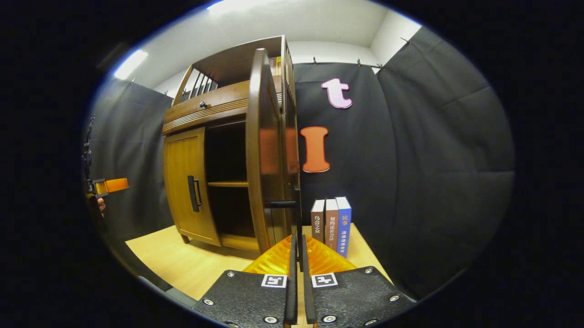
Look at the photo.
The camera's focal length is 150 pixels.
Query: Now determine: the surface at (401, 151) or the surface at (327, 209), which is farther from the camera?
Result: surface at (401, 151)
Query: Find the depth of the surface at (379, 168). I need it in inches.
Result: 34.0
Query: Estimate the true distance between the surface at (379, 168) and the surface at (214, 223). I need it in inches.
Result: 39.2
